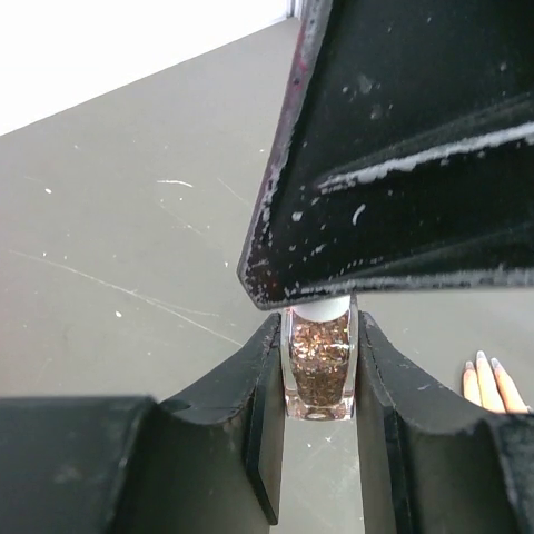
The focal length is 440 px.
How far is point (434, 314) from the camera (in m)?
0.452
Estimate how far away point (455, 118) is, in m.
0.065
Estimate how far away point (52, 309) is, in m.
0.398
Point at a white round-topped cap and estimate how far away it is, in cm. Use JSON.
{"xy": [324, 310], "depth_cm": 11.3}
